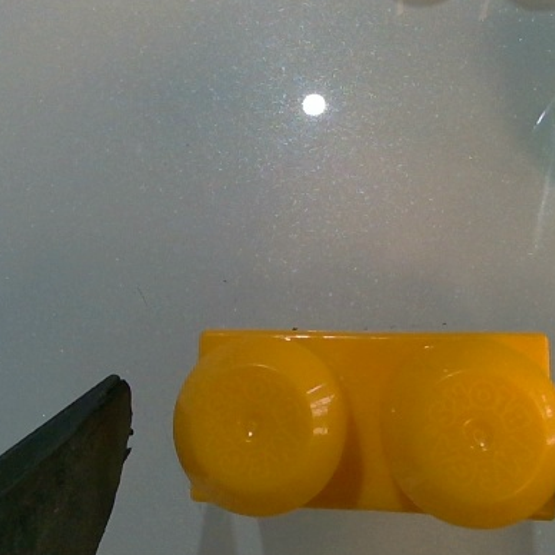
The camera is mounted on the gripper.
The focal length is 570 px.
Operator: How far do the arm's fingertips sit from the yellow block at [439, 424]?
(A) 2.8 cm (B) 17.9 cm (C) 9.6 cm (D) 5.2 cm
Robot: A
